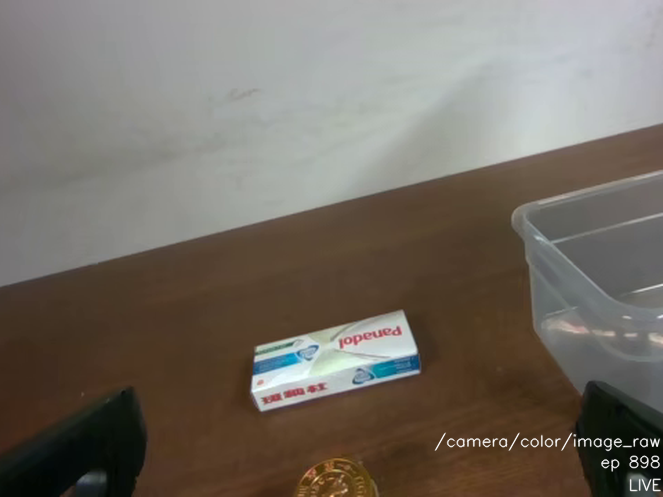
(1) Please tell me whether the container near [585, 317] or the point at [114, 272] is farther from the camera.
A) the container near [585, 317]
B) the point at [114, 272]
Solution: B) the point at [114, 272]
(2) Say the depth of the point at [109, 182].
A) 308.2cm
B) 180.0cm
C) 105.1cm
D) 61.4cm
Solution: D) 61.4cm
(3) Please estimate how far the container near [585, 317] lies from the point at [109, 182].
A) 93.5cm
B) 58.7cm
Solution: B) 58.7cm
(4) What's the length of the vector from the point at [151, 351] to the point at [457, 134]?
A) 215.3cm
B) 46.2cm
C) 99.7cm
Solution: B) 46.2cm
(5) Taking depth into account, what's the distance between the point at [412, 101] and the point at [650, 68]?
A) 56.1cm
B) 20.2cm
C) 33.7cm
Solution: C) 33.7cm
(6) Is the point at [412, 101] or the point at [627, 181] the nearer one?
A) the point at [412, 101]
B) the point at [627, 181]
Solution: B) the point at [627, 181]
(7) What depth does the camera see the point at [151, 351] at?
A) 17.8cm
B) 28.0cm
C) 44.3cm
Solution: C) 44.3cm
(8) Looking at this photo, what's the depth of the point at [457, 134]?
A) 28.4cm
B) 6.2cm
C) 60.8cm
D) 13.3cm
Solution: C) 60.8cm
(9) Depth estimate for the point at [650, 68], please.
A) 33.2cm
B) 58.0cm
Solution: B) 58.0cm
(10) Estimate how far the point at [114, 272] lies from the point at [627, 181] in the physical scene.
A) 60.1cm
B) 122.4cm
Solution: A) 60.1cm
